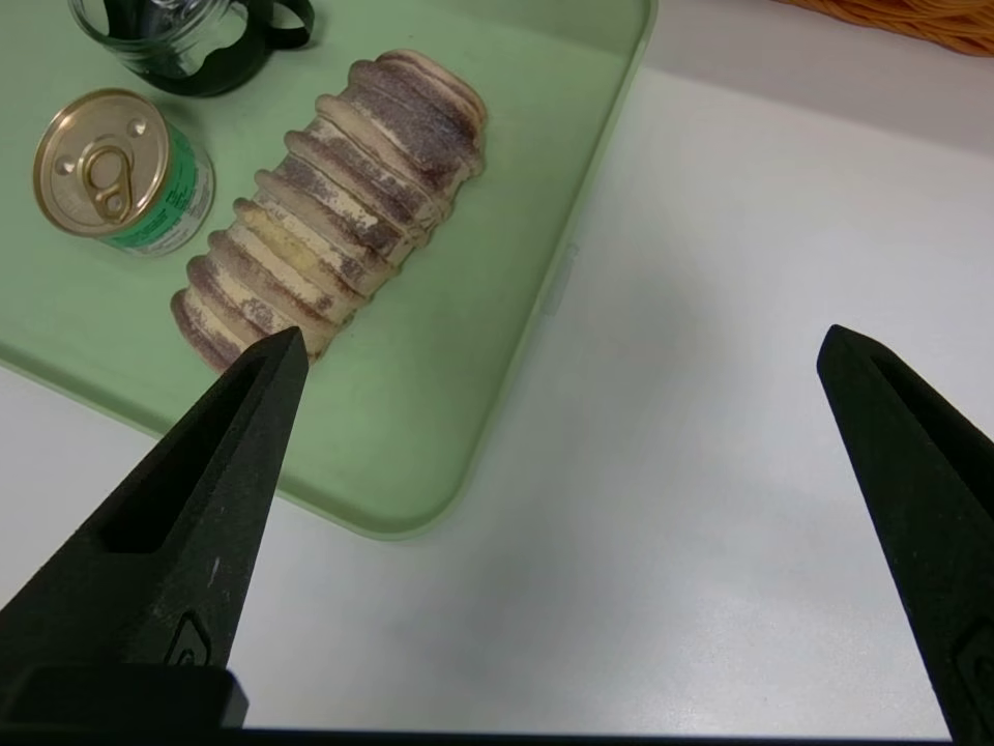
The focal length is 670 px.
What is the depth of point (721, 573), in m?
0.251
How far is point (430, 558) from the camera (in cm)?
27.1
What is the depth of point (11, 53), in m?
0.345
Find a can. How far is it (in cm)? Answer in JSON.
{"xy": [121, 172], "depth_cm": 28.2}
